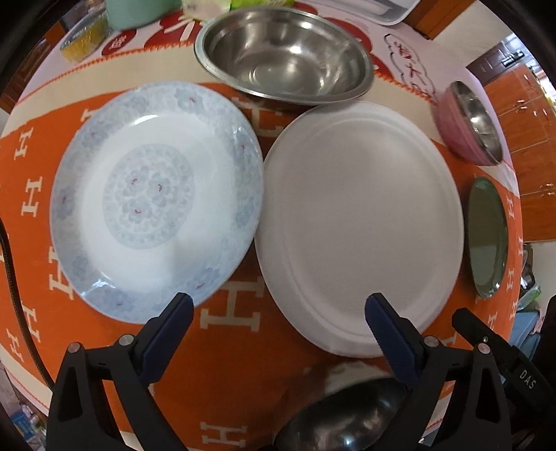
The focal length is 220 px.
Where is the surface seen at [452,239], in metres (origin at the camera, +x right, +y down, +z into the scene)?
(0.190, 0.013, 0.178)

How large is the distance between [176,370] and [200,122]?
0.647 feet

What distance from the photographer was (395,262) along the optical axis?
6.72 inches

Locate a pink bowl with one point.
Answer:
[471,124]

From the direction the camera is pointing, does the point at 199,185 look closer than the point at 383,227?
Yes

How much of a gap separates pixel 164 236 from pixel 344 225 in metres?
0.137

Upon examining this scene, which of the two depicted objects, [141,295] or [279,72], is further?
[279,72]

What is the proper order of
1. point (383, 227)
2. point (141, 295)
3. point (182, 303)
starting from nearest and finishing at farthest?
point (182, 303) → point (141, 295) → point (383, 227)

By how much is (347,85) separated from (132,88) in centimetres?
20.7

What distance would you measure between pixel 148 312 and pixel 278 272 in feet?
0.300

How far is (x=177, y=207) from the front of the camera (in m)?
0.142

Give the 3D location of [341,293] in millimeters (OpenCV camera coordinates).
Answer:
(50, 53, 159)

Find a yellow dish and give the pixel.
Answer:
[84, 39]

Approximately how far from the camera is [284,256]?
0.141 meters

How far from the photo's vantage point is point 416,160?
0.597 ft

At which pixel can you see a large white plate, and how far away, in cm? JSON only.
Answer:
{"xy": [359, 222], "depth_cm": 16.9}

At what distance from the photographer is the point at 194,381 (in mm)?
134

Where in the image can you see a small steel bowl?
(345, 418)

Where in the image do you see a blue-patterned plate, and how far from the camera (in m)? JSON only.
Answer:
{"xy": [156, 197], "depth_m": 0.140}

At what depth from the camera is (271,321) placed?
151 mm

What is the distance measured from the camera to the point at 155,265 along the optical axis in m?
0.135

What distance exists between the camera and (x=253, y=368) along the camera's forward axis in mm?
144

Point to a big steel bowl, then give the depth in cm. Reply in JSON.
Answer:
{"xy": [283, 56], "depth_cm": 17.4}
